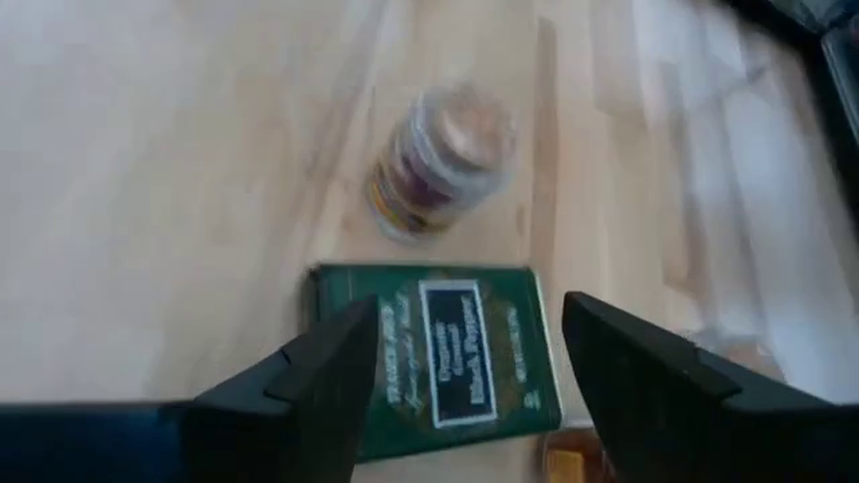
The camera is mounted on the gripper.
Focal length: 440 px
Input: Estimate the physical length of the small jar from the picture. Answer in a sentence.
Output: It's 6.5 cm long.
Input: how wide the small jar is? Tell me briefly.
Output: Maybe 4.2 cm.
Input: distance from the small jar at pixel (443, 161) to the flat dark green tin at pixel (436, 354)? Answer in a sentence.
Output: It's about 6.1 cm.
